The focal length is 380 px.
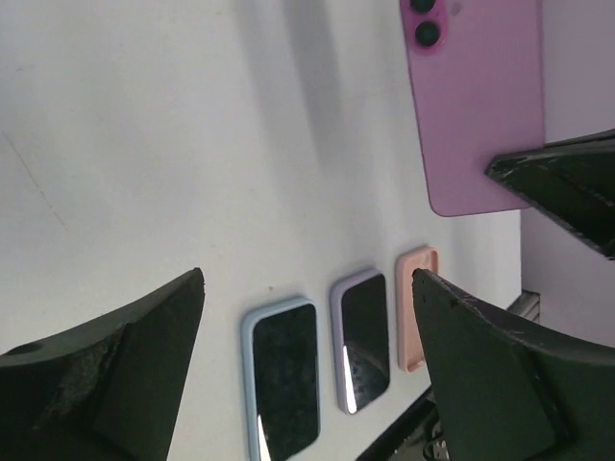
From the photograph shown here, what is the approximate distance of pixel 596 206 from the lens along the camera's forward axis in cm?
21.7

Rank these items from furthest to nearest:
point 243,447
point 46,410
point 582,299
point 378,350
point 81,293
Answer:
point 582,299, point 378,350, point 243,447, point 81,293, point 46,410

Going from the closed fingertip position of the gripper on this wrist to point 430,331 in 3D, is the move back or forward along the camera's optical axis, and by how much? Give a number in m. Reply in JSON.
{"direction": "back", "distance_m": 0.025}

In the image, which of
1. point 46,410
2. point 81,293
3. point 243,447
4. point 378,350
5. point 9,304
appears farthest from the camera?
point 378,350

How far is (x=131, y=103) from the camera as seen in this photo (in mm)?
238

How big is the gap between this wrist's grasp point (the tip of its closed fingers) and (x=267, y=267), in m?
0.174

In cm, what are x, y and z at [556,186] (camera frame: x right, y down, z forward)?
(14.6, -2.8, 22.1)

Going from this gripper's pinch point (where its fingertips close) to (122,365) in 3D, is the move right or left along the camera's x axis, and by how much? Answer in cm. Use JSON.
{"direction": "left", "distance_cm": 4.2}

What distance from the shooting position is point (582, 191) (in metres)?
0.217

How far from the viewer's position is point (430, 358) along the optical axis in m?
0.126

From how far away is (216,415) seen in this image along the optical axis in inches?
11.93

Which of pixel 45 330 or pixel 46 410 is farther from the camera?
pixel 45 330

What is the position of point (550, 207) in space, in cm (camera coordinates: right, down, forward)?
(14.6, -1.6, 22.7)

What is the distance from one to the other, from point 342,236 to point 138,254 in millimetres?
192

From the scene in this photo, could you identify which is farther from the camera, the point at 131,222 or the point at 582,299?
the point at 582,299

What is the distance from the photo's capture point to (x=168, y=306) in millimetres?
113

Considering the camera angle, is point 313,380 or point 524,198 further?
point 313,380

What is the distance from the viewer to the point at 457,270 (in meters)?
0.534

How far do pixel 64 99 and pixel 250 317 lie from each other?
0.197 metres

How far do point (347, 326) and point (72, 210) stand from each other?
10.20 inches

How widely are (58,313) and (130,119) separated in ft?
0.418

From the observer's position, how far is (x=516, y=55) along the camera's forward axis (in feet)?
0.684

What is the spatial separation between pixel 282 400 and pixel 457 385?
26.5 centimetres

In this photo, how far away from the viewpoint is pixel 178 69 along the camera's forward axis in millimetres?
254

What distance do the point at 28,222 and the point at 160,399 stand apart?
0.540ft

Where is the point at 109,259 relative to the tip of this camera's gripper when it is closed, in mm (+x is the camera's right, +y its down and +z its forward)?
(-127, -1, 90)

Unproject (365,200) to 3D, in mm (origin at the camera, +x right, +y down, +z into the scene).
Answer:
(57, -34, 390)
